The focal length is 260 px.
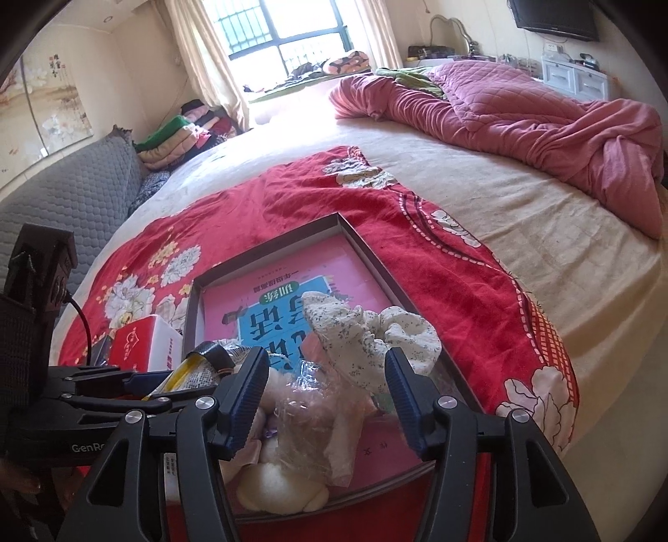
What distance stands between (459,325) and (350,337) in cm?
12.3

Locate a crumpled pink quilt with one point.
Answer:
(522, 117)

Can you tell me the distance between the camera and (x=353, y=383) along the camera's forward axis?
0.463ft

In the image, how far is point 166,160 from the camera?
146.8 centimetres

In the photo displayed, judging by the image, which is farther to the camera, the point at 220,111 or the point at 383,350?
the point at 220,111

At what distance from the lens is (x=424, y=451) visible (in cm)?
6.3

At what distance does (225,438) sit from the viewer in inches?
2.58

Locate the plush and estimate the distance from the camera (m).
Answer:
(276,488), 0.124 m

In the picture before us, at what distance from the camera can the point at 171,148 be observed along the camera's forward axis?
56.56 inches

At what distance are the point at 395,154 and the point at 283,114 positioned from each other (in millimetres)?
2456

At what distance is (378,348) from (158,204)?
1122 mm

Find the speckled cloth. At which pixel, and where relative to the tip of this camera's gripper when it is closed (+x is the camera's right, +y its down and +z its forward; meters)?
[355,334], offset (0.014, -0.009, 0.017)

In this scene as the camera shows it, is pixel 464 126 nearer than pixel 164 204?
Yes

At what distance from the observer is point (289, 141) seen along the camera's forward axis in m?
0.870

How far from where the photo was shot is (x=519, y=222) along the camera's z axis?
10.61 inches

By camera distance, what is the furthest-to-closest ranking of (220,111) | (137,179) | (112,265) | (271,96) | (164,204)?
1. (271,96)
2. (220,111)
3. (137,179)
4. (164,204)
5. (112,265)

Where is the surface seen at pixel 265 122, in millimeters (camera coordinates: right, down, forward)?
(-682, -1758, 2313)

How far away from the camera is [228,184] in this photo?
27.74 inches

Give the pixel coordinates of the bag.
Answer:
[309, 409]

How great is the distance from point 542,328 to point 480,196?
0.243 metres

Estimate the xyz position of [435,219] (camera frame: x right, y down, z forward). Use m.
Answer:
(0.131, -0.082, 0.292)
